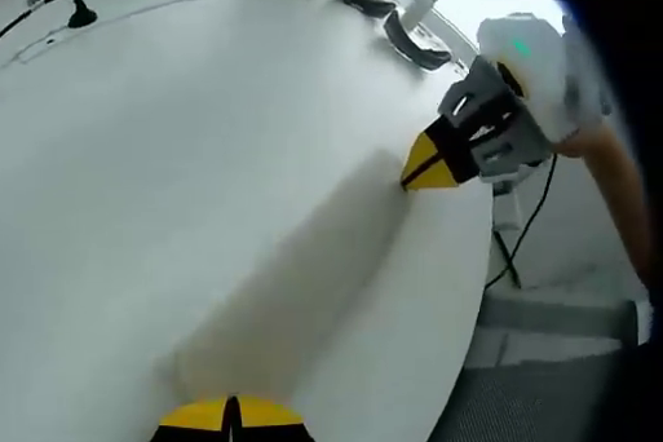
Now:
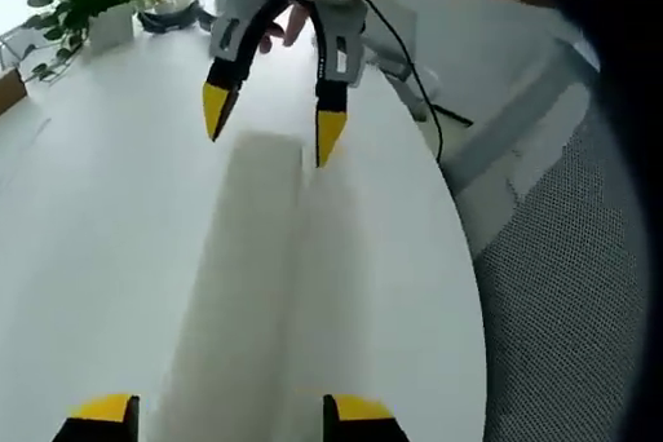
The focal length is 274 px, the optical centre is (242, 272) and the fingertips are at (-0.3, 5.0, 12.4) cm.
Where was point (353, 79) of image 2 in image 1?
[486, 174]
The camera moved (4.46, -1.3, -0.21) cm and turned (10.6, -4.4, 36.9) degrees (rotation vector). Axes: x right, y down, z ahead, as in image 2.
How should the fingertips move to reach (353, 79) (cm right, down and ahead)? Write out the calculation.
Match in image 1: (486, 174)
Lens distortion: too large to triangulate
Depth by eye ≈ 13.8 cm
Right of the camera ≈ 7.4 cm
Down from the camera ≈ -12.9 cm
Offset = (right, down, depth) − fingertips = (7.4, -12.9, 13.8) − (-0.3, 5.0, 12.4) = (7.7, -17.9, 1.4) cm
Between the fingers? no
